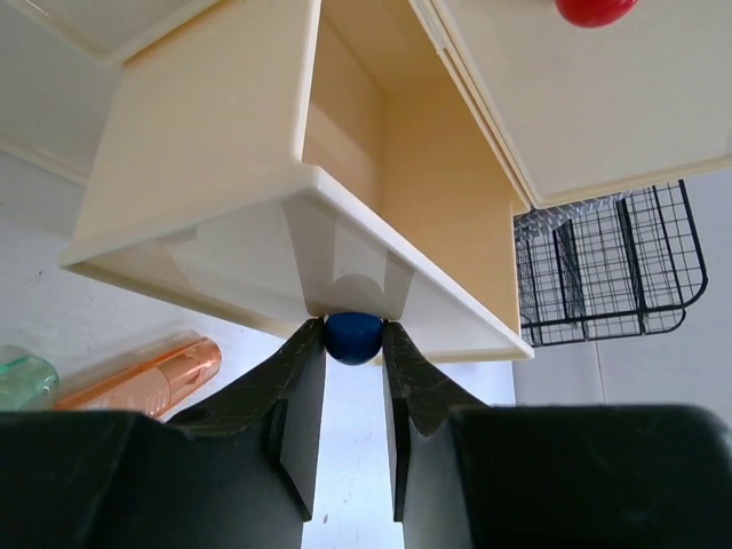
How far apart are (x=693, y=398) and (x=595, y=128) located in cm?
68.3

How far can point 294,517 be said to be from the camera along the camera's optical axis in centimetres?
9.3

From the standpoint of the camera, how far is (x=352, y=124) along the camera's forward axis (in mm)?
223

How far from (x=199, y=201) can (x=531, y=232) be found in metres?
0.30

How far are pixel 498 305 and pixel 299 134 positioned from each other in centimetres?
14.3

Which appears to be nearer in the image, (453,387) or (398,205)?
(453,387)

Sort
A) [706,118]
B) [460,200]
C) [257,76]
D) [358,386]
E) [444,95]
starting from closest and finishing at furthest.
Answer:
1. [257,76]
2. [706,118]
3. [460,200]
4. [444,95]
5. [358,386]

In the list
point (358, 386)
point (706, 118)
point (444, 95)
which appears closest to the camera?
point (706, 118)

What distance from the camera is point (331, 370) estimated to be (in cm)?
32.6

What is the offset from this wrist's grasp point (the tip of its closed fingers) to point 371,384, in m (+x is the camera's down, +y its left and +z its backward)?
(0.070, -0.007, -0.222)

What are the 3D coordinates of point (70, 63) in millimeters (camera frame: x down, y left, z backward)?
(-62, 85, -126)

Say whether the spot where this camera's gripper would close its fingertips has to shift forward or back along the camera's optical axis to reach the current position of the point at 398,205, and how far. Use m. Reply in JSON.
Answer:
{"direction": "forward", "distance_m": 0.085}

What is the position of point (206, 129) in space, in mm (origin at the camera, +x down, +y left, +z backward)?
(-29, 31, -86)

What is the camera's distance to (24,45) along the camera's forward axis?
120 millimetres

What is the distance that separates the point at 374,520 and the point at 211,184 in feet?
1.09

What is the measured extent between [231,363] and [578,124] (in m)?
0.20

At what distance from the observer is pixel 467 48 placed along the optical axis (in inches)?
4.83

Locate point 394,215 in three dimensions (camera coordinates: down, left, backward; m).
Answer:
(-0.034, -0.013, -0.234)

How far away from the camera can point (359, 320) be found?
136 millimetres

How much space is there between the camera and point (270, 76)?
8.0 centimetres

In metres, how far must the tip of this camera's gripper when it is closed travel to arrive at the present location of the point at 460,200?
0.10

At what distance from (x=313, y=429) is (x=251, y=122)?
0.268ft

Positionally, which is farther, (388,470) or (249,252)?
(388,470)

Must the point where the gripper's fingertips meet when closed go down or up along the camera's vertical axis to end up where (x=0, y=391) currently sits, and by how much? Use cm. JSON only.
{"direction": "down", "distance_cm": 2.0}

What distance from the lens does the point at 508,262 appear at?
0.20 m

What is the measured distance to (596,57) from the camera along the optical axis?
126 millimetres
